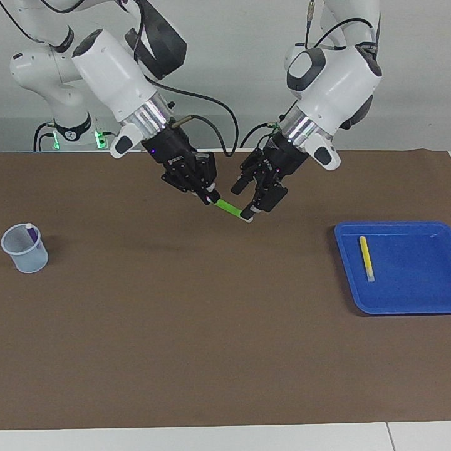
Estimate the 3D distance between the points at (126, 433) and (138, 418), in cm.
3.5
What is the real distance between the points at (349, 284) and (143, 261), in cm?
52.4
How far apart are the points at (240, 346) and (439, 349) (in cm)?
45.5
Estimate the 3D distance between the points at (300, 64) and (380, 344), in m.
0.639
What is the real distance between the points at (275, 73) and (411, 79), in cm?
142.2
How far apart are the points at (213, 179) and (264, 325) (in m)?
0.398
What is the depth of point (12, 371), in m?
0.839
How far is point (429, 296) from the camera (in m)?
0.958
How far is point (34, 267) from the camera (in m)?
0.976
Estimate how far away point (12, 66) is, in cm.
107.1
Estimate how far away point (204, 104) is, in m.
1.847
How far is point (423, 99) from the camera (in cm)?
190.1
